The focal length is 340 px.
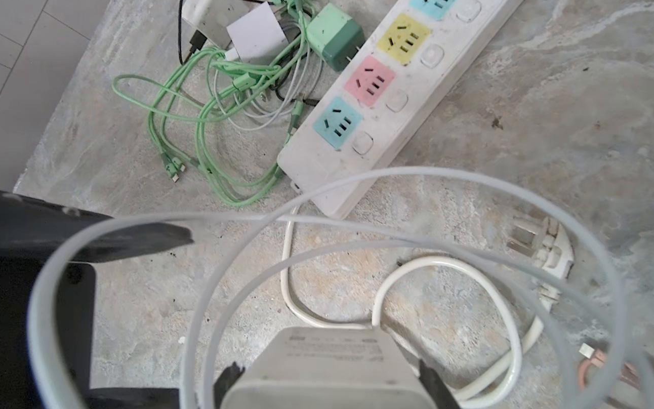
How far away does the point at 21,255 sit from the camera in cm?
10.7

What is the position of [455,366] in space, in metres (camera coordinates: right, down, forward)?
(0.094, 0.110, 0.249)

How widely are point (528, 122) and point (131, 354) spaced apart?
0.438 meters

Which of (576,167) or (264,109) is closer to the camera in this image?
(576,167)

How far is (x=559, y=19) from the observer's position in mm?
261

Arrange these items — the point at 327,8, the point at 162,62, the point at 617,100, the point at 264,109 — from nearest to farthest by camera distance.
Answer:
1. the point at 617,100
2. the point at 327,8
3. the point at 264,109
4. the point at 162,62

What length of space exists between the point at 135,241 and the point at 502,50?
0.960ft

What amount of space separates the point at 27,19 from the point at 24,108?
130 mm

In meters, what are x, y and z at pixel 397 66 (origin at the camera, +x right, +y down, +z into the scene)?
(0.058, -0.106, 0.277)

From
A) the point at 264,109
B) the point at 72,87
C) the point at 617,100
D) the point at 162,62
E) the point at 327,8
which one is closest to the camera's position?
the point at 617,100

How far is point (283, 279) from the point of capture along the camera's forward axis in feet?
1.019

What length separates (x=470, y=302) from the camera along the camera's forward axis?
252 mm

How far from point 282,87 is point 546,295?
11.55 inches

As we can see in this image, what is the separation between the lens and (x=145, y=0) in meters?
0.494

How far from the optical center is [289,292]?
1.012ft

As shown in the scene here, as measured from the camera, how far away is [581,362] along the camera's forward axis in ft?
0.712

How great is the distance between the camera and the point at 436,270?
0.266 meters

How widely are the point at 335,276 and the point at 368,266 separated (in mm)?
31

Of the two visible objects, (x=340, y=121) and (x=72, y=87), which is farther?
(x=72, y=87)

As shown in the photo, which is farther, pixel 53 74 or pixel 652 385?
pixel 53 74

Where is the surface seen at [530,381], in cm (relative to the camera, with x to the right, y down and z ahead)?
(13.7, 11.1, 22.9)

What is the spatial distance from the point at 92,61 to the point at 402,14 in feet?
1.590

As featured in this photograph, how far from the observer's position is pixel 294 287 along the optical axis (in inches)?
12.28
